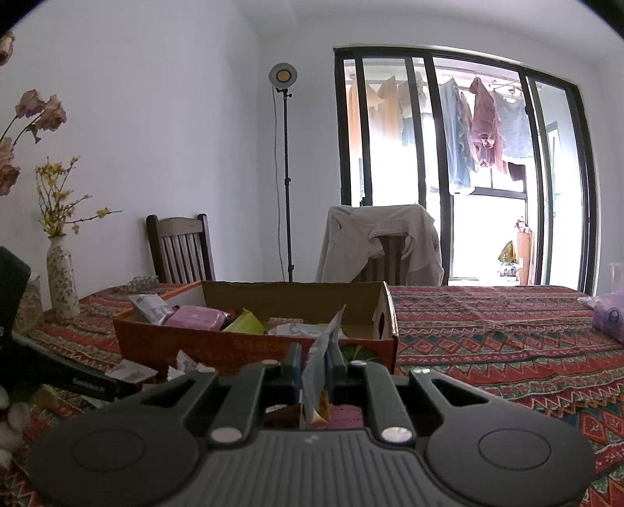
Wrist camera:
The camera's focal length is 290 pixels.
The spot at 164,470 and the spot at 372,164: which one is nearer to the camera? the spot at 164,470
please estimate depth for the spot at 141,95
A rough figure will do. 773 millimetres
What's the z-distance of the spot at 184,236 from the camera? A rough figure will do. 1134 millimetres
